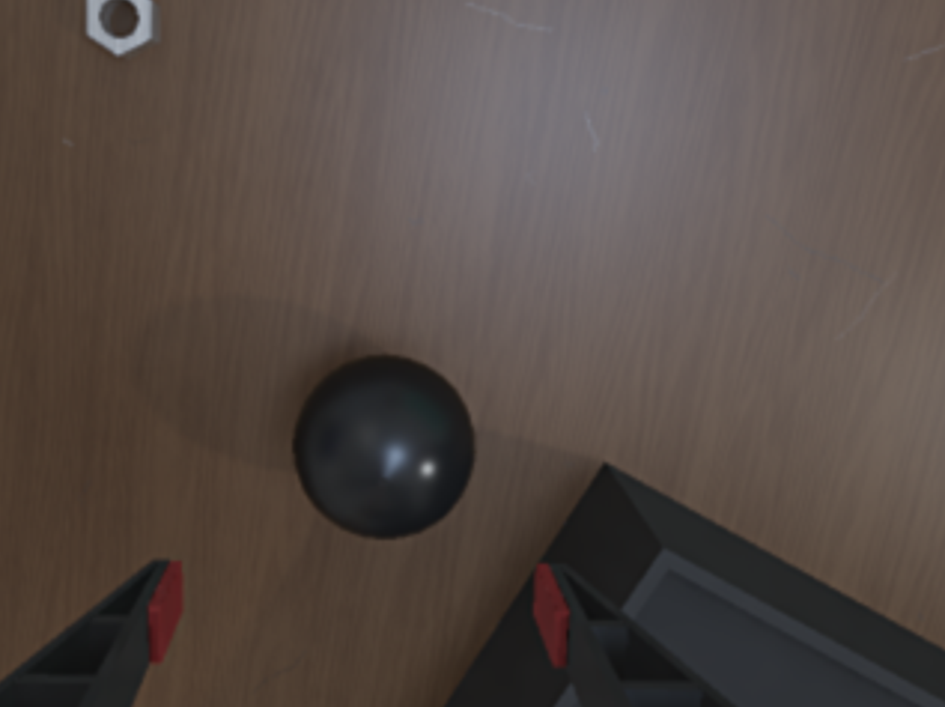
I need to line up with the nut. How far sideways? Answer in centimetres. Leave out the unit. Use signs: + is right.
Answer: -8.0
Is the target, point column 189, row 541, left or right of where the fingers are?
Answer: left
How close are the fingertips to the ball, distance-wise? Answer in centimetres. Leave out the unit.
Answer: 7.1
In its own camera frame, must the tool tip rise or drop to point straight at the nut?
Answer: up
After going 20 centimetres forward, am I still short of the nut? Yes or no?
Answer: No
Along the line the hand is pointing, how far ahead of the fingertips does point column 189, row 541 lie? Answer in centimetres. Leave out the unit.
Answer: 13.0
